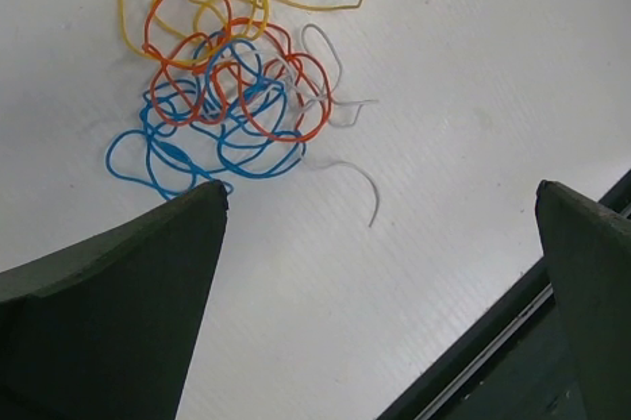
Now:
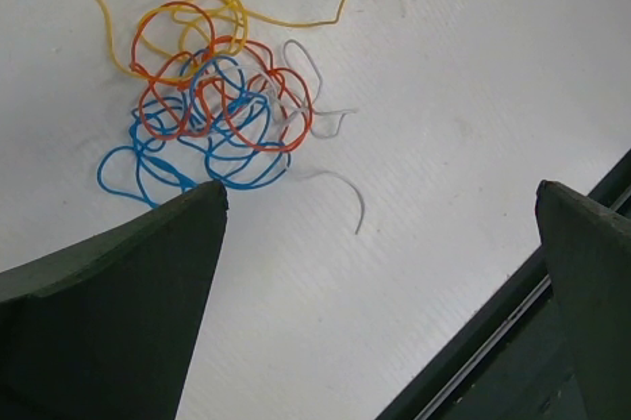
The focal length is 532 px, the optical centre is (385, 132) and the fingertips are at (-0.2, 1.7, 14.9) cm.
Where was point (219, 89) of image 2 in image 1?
[235, 74]
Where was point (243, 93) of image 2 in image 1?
[260, 79]
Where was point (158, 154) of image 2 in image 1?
[169, 139]
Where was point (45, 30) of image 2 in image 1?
[54, 5]
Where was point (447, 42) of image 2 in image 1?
[471, 31]
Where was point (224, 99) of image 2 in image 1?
[241, 85]
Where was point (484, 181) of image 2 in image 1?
[502, 176]
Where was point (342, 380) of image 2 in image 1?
[350, 373]
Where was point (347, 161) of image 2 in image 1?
[364, 152]
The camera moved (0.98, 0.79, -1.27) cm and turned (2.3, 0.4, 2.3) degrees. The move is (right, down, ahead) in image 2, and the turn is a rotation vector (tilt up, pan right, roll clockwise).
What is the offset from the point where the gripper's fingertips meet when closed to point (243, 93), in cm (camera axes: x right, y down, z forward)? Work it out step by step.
In image 1: (260, 79)
Lens distortion: small
Corrected for the turn = (260, 79) rotated by (-2.3, -0.4, -2.3) degrees = (255, 106)
Parallax in y = 106 - 93 = 13 px
Pixels from centre = 106 - 132 = -26 px
Depth = (focal length * move down - pixels from centre * move ahead) / parallax = (532 * 0.79 - (-26) * (-1.27)) / 13 = (420.28 - 33.02) / 13 = 387.26 / 13 = 29.8 cm
Right of the camera = (x - centre x) * depth / focal length = (243 - 385) * 29.8 / 532 = -8.0 cm
Down from the camera = (y - centre y) * depth / focal length = (93 - 132) * 29.8 / 532 = -2.2 cm
From the fingertips = (right, down, depth) - fingertips = (-8.0, -2.2, 29.8) - (-0.2, 1.7, 14.9) = (-7.8, -3.9, 14.9) cm
Is that point where the fingertips would close? no
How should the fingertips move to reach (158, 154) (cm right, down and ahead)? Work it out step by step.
In image 1: (169, 139)
Lens distortion: small
Corrected for the turn = (169, 139) rotated by (-2.3, -0.4, -2.3) degrees = (165, 169)
Parallax in y = 169 - 154 = 15 px
Pixels from centre = 169 - 132 = 37 px
Depth = (focal length * move down - pixels from centre * move ahead) / parallax = (532 * 0.79 - 37 * (-1.27)) / 15 = (420.28 - (-46.99)) / 15 = 467.27 / 15 = 31.2 cm
Right of the camera = (x - centre x) * depth / focal length = (158 - 385) * 31.2 / 532 = -13.3 cm
Down from the camera = (y - centre y) * depth / focal length = (154 - 132) * 31.2 / 532 = 1.3 cm
From the fingertips = (right, down, depth) - fingertips = (-13.3, 1.3, 31.2) - (-0.2, 1.7, 14.9) = (-13.1, -0.4, 16.3) cm
Is that point where the fingertips would close? no
